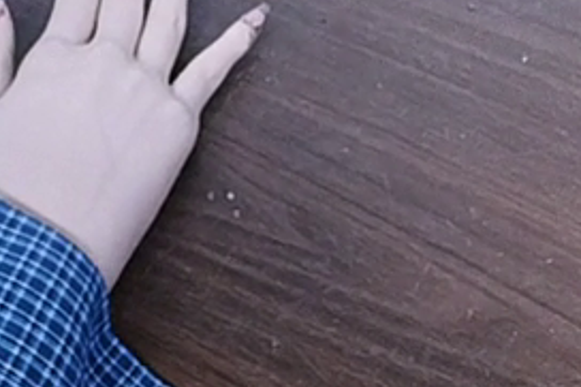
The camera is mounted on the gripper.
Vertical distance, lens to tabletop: 21 cm
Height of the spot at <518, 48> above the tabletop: 0 cm
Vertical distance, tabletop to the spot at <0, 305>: 5 cm
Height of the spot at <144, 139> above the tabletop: 3 cm
